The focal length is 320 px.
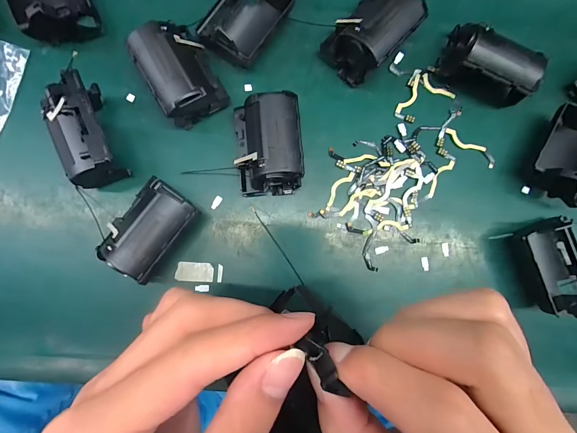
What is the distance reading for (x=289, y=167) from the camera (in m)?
0.222

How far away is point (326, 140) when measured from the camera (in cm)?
26.6

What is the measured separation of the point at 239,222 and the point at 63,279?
0.144 m

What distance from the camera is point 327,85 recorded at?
27.1 cm

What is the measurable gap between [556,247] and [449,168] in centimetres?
10.8

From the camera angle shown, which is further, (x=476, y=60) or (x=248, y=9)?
(x=248, y=9)

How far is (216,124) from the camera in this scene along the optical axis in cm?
26.3

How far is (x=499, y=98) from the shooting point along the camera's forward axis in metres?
0.275

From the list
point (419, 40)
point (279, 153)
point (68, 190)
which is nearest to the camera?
point (279, 153)

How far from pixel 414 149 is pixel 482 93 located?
0.081 m

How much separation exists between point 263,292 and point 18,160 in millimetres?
221

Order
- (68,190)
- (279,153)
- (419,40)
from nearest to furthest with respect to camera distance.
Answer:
1. (279,153)
2. (68,190)
3. (419,40)

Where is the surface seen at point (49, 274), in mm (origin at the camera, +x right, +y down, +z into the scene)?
(-186, 45, 246)

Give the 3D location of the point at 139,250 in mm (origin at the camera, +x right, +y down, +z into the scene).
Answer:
(-99, 23, 209)

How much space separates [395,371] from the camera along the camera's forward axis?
0.341ft

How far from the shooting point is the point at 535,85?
24.0cm

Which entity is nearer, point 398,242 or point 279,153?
point 279,153

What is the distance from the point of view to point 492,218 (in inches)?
10.59

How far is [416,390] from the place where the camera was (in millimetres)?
96

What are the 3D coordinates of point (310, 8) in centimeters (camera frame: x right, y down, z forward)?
(1.9, -18.0, 27.3)

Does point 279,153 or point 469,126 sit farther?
point 469,126

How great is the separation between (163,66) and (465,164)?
9.85 inches

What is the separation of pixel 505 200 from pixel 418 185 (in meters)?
0.080
